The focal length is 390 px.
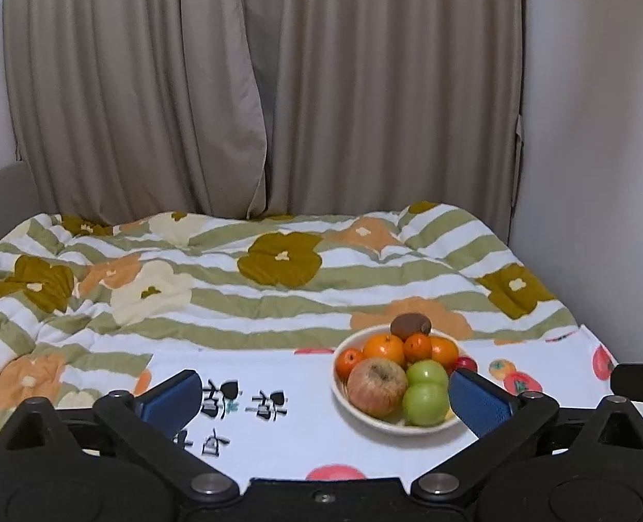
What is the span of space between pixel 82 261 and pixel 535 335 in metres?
1.371

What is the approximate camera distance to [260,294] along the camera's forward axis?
1.025m

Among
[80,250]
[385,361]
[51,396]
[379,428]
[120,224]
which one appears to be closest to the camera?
[379,428]

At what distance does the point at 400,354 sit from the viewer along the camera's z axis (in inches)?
18.80

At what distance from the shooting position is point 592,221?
995 millimetres

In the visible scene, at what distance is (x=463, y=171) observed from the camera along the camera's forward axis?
1.494 m

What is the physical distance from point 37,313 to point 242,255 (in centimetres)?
66.0

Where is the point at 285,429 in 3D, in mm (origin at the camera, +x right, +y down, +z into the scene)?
(-43, 198, 424)

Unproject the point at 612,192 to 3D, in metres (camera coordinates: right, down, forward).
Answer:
(0.853, -0.218, 0.885)

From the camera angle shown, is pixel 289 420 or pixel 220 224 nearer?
pixel 289 420

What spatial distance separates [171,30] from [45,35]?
2.017 feet

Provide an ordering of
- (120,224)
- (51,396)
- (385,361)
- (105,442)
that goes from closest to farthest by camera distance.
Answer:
1. (105,442)
2. (385,361)
3. (51,396)
4. (120,224)

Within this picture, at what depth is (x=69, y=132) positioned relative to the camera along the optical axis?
1.309 meters

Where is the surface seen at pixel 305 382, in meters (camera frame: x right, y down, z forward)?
(-0.022, 0.162, 0.495)

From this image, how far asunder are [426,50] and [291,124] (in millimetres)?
584

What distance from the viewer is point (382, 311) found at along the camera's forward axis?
933mm

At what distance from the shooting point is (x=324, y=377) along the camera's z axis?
50.3cm

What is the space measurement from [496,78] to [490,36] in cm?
17.7

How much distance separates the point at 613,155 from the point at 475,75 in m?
0.639

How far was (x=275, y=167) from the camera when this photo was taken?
1385mm

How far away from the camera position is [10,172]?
1.171 metres

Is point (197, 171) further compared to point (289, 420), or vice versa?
point (197, 171)

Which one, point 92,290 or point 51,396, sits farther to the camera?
point 92,290
